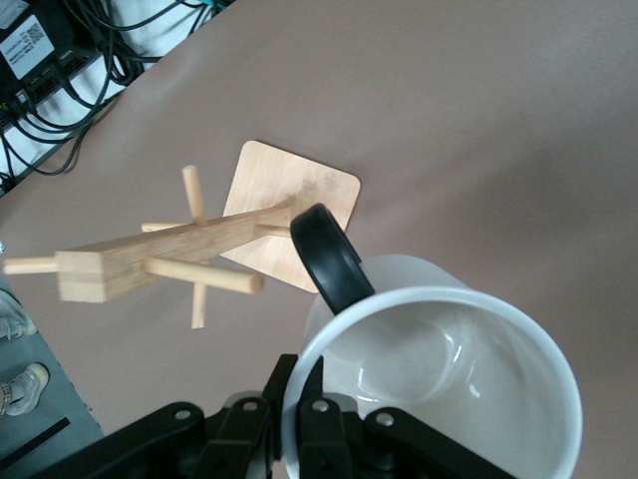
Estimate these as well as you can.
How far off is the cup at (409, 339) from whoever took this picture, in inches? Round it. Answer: 8 inches.
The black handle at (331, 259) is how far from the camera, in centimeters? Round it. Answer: 12 centimeters.
